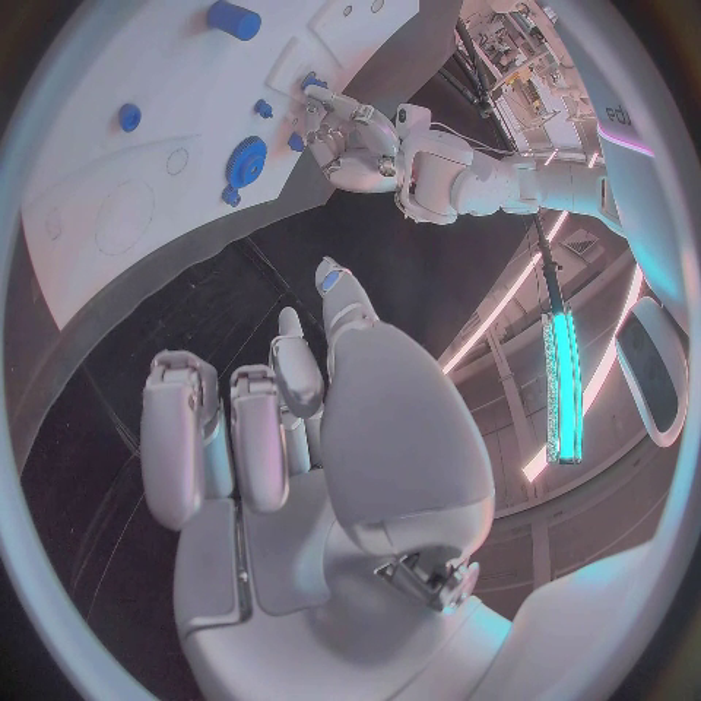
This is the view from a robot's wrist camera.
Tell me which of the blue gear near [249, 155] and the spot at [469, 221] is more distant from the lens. The spot at [469, 221]
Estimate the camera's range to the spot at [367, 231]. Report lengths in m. Approx. 0.987 m
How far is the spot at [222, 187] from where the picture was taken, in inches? Approx. 7.6 in
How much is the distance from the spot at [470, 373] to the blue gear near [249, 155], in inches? Approx. 133.2 in
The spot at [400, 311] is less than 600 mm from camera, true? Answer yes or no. No
